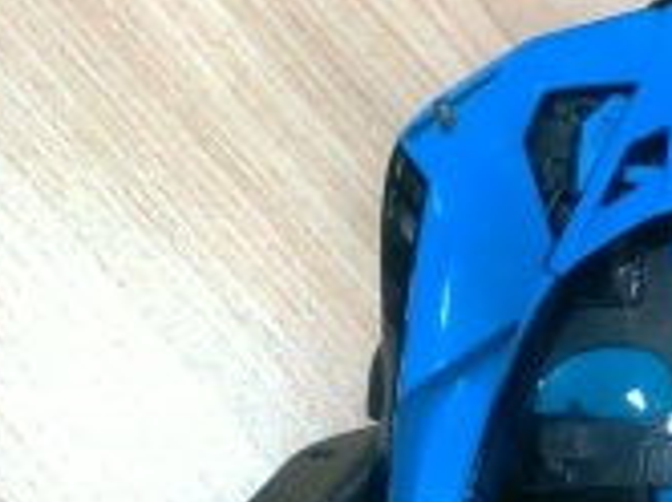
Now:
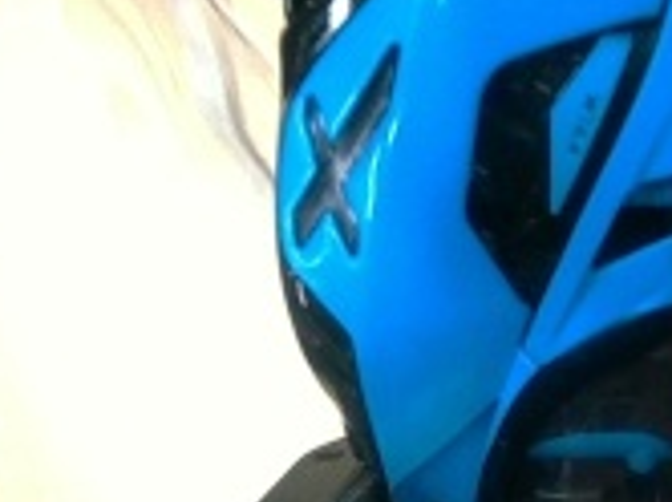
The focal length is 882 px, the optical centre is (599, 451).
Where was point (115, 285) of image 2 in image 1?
out of view
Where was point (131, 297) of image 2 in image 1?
out of view
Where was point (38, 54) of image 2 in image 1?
out of view
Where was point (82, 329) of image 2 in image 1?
out of view
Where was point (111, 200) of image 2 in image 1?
out of view
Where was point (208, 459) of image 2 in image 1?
out of view
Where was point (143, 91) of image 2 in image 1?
out of view
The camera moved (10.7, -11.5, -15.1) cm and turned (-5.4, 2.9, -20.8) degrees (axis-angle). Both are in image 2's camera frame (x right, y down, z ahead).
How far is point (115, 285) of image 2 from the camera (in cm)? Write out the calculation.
In image 1: out of view, so can't triangulate
Depth by eye: about 26.3 cm
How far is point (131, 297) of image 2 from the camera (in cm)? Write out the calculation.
In image 1: out of view, so can't triangulate
Depth by eye: about 26.3 cm
